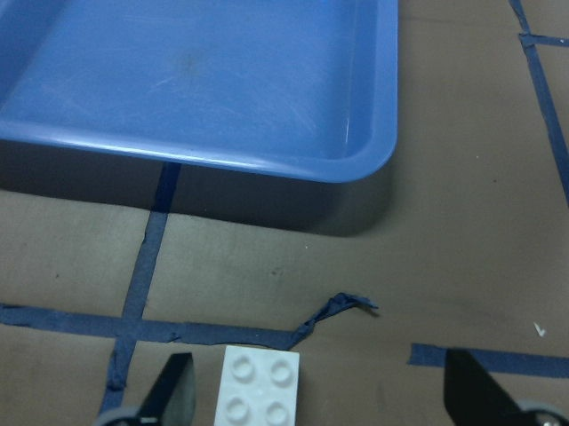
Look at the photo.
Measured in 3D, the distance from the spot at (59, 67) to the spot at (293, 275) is 217 mm.
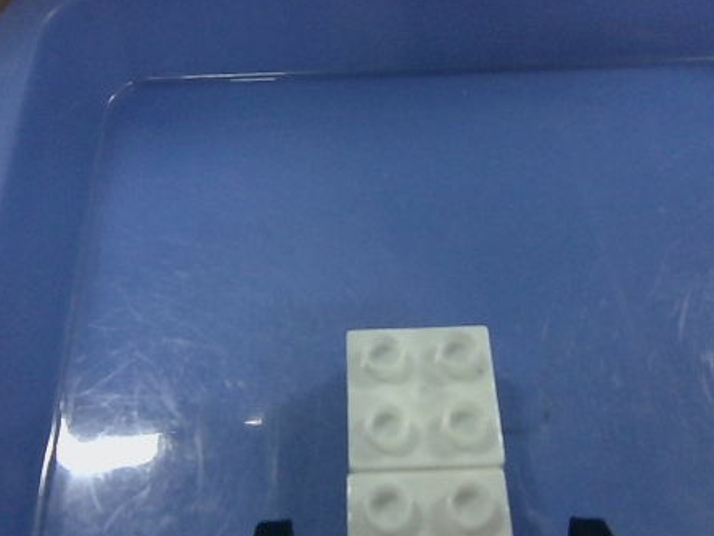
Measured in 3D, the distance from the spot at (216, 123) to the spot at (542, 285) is 111 mm.
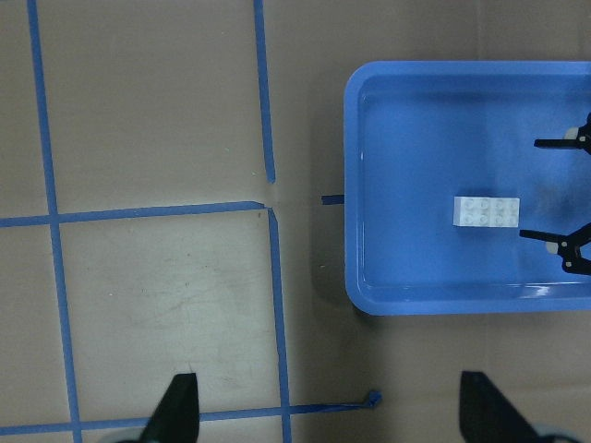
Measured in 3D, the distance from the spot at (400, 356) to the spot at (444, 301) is 88 mm.
